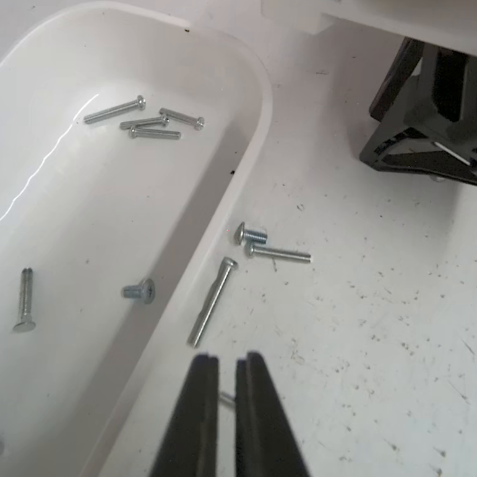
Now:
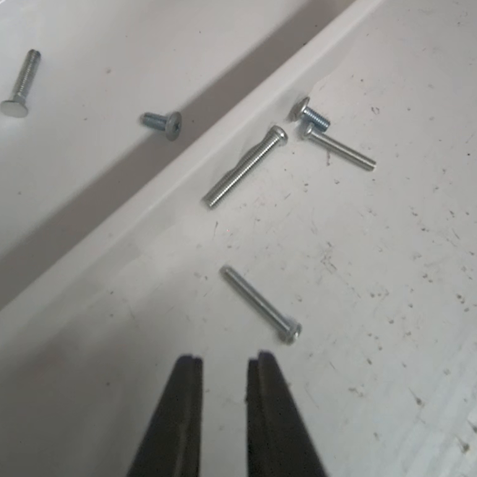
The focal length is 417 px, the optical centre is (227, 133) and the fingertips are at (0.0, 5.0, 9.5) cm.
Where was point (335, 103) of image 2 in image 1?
[268, 214]
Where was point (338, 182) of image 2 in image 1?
[287, 283]
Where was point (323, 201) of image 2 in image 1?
[280, 304]
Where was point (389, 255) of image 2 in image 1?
[341, 330]
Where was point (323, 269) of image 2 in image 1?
[294, 364]
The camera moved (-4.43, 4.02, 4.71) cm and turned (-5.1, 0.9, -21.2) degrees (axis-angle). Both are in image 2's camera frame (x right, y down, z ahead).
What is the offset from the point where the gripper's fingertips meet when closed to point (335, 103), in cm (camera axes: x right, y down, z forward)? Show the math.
In image 1: (268, 214)
Lens distortion: small
Corrected for the turn = (268, 214) rotated by (5.1, -0.9, 21.2) degrees = (236, 185)
Disparity in x = 236 - 335 = -99 px
Pixels from centre = 236 - 227 = 9 px
Depth = (focal length * move right - pixels from centre * move ahead) / disparity = (417 * (-4.43) - 9 * 4.71) / (-99) = (-1847.31 - 42.39) / (-99) = -1889.7 / (-99) = 19.1 cm
Right of the camera = (x - centre x) * depth / focal length = (335 - 227) * 19.1 / 417 = 4.9 cm
Down from the camera = (y - centre y) * depth / focal length = (103 - 133) * 19.1 / 417 = -1.4 cm
Offset = (right, down, depth) - fingertips = (4.9, -1.4, 19.1) - (0.0, 5.0, 9.5) = (4.9, -6.4, 9.6) cm
Is that point where the fingertips would close? no
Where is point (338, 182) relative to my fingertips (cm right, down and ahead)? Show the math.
In image 1: (287, 283)
Lens distortion: small
Corrected for the turn = (287, 283) rotated by (5.1, -0.9, 21.2) degrees = (229, 253)
Disparity in x = 229 - 338 = -109 px
Pixels from centre = 229 - 227 = 2 px
Depth = (focal length * move right - pixels from centre * move ahead) / disparity = (417 * (-4.43) - 2 * 4.71) / (-109) = (-1847.31 - 9.42) / (-109) = -1856.73 / (-109) = 17.0 cm
Right of the camera = (x - centre x) * depth / focal length = (338 - 227) * 17.0 / 417 = 4.5 cm
Down from the camera = (y - centre y) * depth / focal length = (182 - 133) * 17.0 / 417 = 2.0 cm
Offset = (right, down, depth) - fingertips = (4.5, 2.0, 17.0) - (0.0, 5.0, 9.5) = (4.5, -3.0, 7.5) cm
Is that point where the fingertips would close? no
